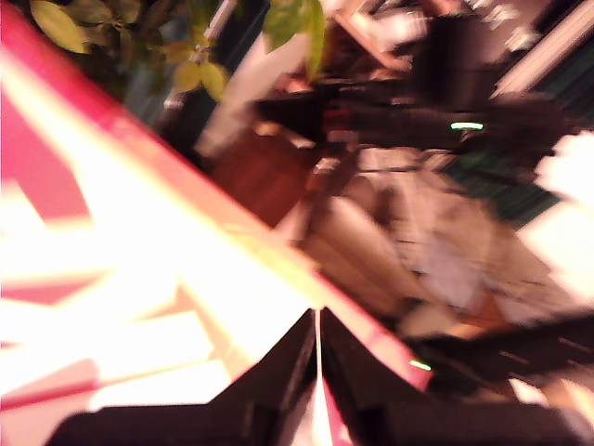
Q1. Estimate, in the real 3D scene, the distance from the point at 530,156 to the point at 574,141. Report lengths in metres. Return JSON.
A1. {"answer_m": 0.04}

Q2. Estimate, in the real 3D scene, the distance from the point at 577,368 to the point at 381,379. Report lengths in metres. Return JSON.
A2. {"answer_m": 0.48}

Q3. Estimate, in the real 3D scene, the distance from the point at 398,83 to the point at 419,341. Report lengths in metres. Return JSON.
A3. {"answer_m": 0.33}

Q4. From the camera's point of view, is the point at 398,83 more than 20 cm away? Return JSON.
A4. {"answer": true}

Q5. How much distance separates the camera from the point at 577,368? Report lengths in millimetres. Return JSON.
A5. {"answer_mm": 458}

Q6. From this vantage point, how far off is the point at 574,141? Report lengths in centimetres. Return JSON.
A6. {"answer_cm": 37}

